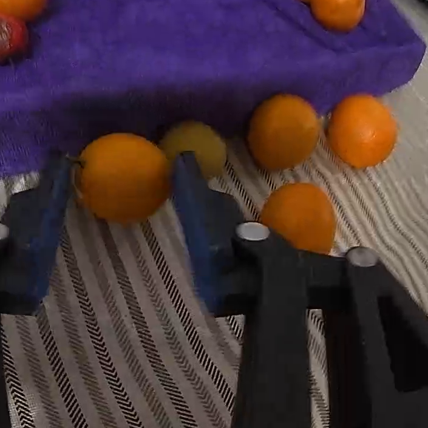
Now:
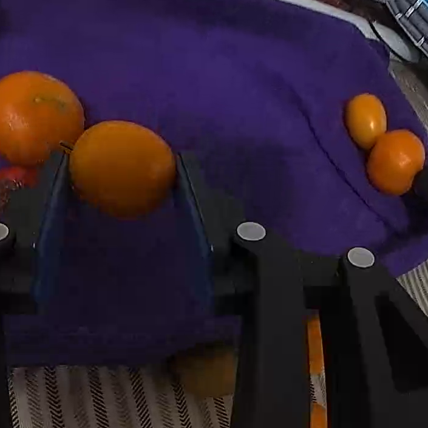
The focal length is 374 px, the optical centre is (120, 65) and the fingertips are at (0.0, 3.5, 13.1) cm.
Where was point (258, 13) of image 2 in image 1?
out of view
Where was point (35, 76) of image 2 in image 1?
out of view
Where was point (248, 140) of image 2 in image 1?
[198, 1]
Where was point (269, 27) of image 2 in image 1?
out of view
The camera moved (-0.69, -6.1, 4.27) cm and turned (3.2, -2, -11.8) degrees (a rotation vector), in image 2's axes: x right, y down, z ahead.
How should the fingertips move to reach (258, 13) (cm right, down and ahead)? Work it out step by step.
Same point in image 1: out of view, so can't triangulate
Estimated depth ≈ 26.7 cm
Right of the camera ≈ 10.5 cm
Down from the camera ≈ -3.9 cm
Offset = (right, down, depth) - fingertips = (10.5, -3.9, 26.7) - (0.0, 3.5, 13.1) = (10.5, -7.4, 13.6) cm
Between the fingers? no
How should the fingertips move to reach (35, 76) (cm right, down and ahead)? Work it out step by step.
Same point in image 1: out of view, so can't triangulate
Estimated depth ≈ 14.8 cm
Right of the camera = (x - centre x) × depth / focal length = (35 - 120) × 14.8 / 374 = -3.4 cm
Down from the camera = (y - centre y) × depth / focal length = (76 - 65) × 14.8 / 374 = 0.4 cm
Offset = (right, down, depth) - fingertips = (-3.4, 0.4, 14.8) - (0.0, 3.5, 13.1) = (-3.4, -3.1, 1.7) cm
Between the fingers? no
